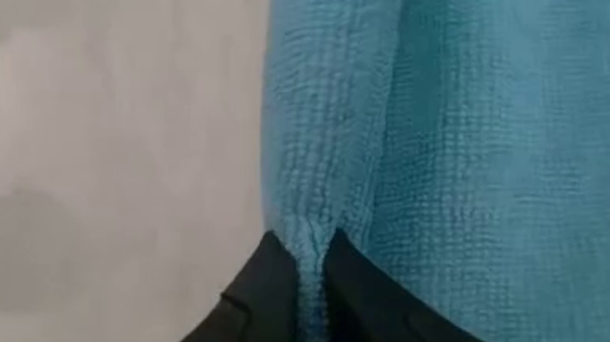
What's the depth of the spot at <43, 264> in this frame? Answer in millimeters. around 149 mm
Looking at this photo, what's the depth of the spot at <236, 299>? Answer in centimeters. around 7.4 cm
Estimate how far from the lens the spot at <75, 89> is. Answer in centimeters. around 15.5 cm
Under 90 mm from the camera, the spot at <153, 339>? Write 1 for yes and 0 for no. 0
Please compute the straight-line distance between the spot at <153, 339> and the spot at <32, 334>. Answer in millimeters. around 40 mm
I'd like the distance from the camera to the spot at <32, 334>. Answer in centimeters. around 14.6 cm
